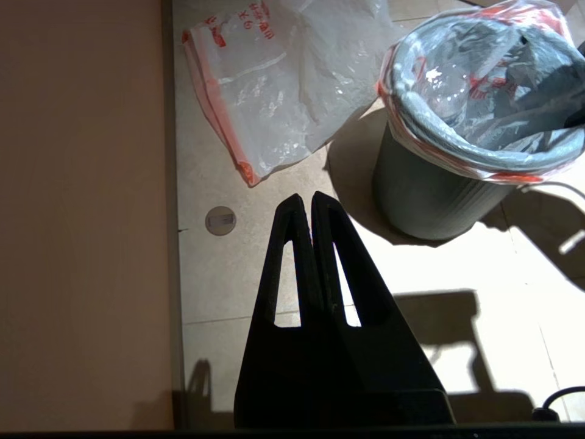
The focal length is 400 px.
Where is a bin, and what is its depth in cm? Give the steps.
Pixel: (418, 207)
Endpoints: (374, 168), (479, 219)
Size in pixels = √((479 − 374)² + (219 − 168)²) = 117 px
Physical size ≈ 18.9 cm
Distance = focal length × physical size / size in pixels = 400 × 18.9 / 117 = 64.6 cm
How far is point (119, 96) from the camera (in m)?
0.526
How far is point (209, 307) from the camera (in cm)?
73.1
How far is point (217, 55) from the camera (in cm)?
91.7
